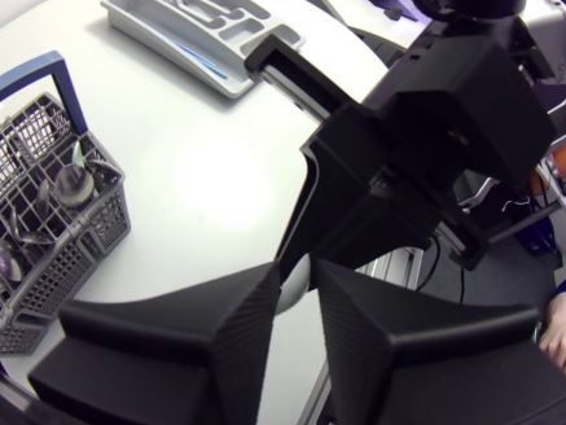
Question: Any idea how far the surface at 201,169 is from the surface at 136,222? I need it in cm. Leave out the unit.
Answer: 11.3

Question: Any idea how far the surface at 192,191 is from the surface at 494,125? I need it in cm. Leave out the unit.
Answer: 34.6

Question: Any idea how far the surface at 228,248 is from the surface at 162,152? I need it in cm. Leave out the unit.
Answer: 15.7

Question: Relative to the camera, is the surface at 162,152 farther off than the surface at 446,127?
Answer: yes

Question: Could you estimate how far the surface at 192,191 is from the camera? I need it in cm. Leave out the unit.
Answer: 36.2

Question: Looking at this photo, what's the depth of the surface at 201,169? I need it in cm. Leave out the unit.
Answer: 37.9

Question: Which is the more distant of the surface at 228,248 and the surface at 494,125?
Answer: surface at 228,248

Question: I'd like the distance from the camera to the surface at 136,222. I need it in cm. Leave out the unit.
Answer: 31.9

